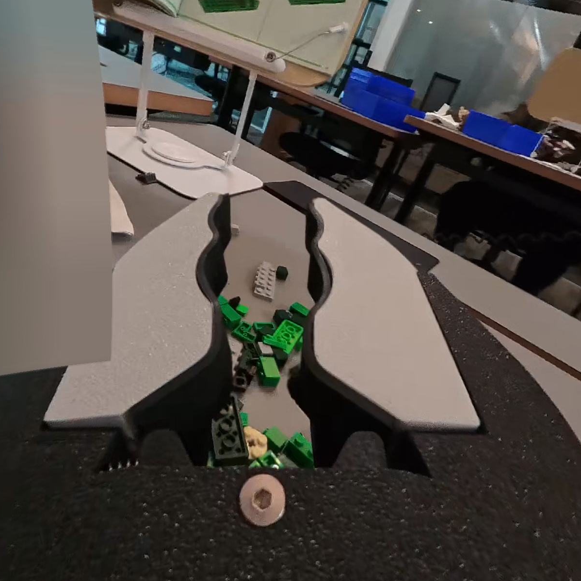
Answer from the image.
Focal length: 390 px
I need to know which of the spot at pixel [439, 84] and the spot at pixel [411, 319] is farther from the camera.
The spot at pixel [439, 84].
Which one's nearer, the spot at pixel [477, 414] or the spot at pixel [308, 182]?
The spot at pixel [477, 414].
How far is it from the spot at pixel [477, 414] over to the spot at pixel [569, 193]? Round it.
173 centimeters.
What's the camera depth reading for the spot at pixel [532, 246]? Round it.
149 centimeters.
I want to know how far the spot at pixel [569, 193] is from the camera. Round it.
145 centimeters.
